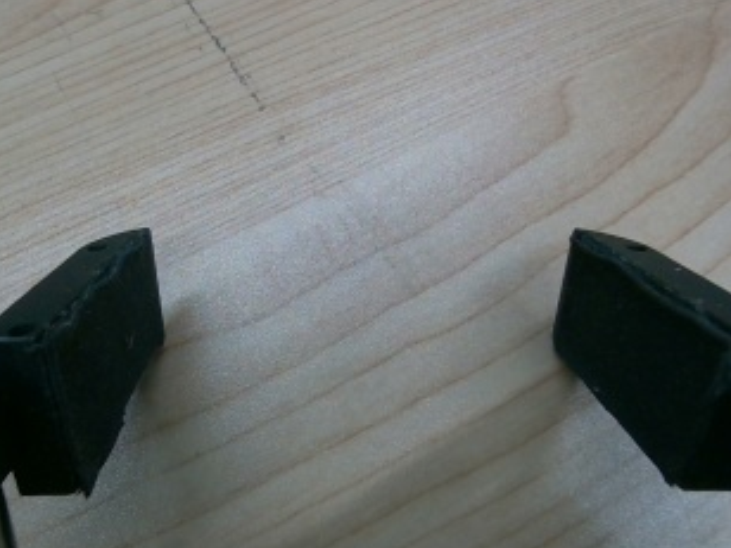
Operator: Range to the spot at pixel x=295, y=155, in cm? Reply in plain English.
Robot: From where the picture was taken, the spot at pixel x=295, y=155 is about 12.0cm away.
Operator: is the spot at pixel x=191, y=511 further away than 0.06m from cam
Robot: yep
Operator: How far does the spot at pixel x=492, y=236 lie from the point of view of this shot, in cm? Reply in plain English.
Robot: The spot at pixel x=492, y=236 is at a depth of 11.5cm.
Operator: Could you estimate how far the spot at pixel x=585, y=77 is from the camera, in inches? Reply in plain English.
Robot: The depth of the spot at pixel x=585, y=77 is 5.4in.
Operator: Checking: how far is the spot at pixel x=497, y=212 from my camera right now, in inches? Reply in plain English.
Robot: The spot at pixel x=497, y=212 sits 4.6in from the camera.
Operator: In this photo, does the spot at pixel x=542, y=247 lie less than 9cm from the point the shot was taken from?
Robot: nope
